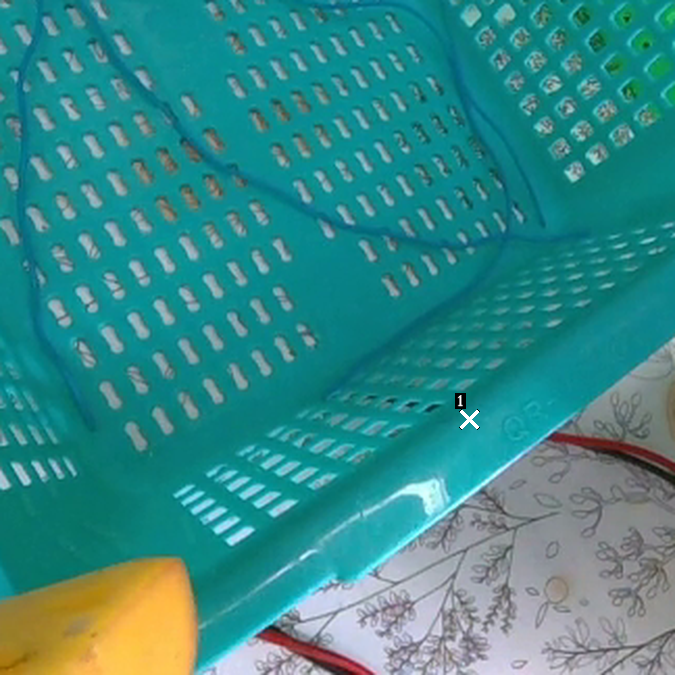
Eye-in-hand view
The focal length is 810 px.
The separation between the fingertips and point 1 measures 8.8 cm.
